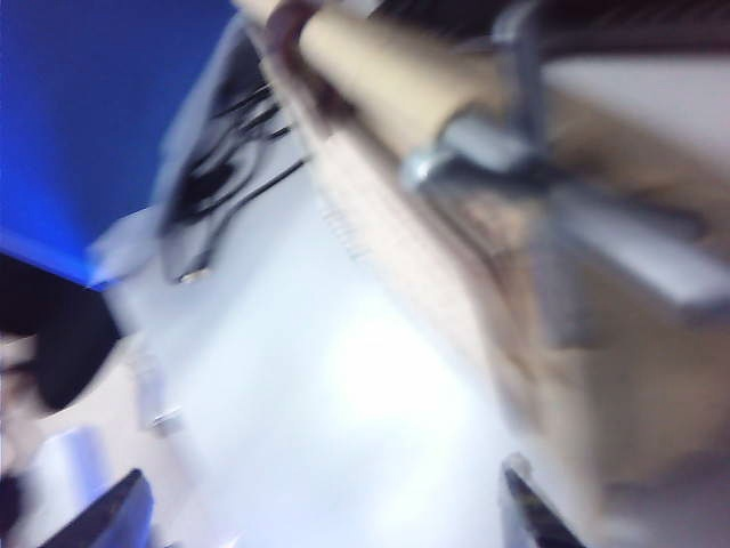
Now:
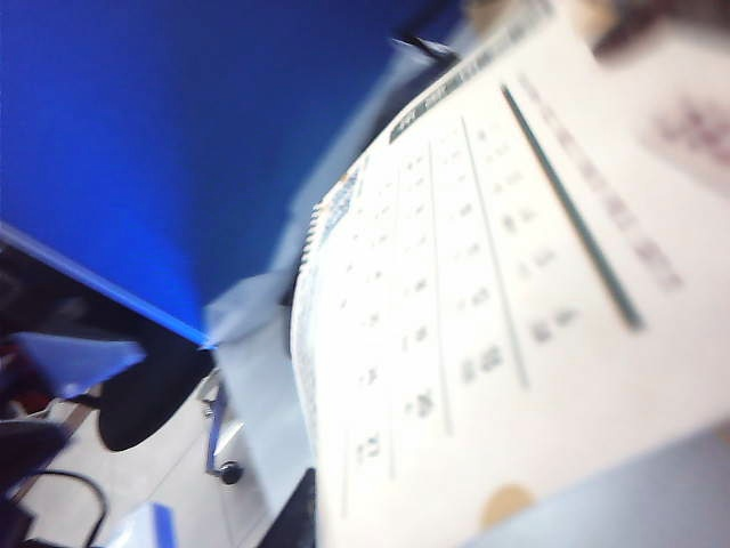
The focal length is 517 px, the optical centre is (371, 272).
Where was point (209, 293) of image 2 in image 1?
[91, 232]
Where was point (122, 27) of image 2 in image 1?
out of view
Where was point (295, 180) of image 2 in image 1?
[164, 119]
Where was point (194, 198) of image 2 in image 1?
[60, 140]
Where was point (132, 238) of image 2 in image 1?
[1, 183]
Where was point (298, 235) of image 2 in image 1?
[173, 172]
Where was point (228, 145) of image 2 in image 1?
[89, 86]
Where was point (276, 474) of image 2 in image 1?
[160, 382]
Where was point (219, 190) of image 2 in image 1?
[86, 131]
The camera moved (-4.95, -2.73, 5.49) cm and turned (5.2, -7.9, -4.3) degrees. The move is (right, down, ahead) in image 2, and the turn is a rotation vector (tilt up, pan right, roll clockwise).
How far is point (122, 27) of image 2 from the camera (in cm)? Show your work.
Match in image 1: out of view, so can't triangulate
Depth: about 39.9 cm
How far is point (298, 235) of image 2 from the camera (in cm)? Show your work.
Match in image 1: (173, 172)
Lens distortion: small
Without the rotation = (173, 172) rotated by (-5.2, 7.9, 4.3) degrees = (259, 212)
Parallax in x = 259 - 298 = -39 px
Pixels from centre = 259 - 371 = -112 px
Depth = (focal length * move right - pixels from centre * move ahead) / parallax = (517 * (-4.95) - (-112) * 5.49) / (-39) = (-2559.15 - (-614.88)) / (-39) = -1944.27 / (-39) = 49.9 cm
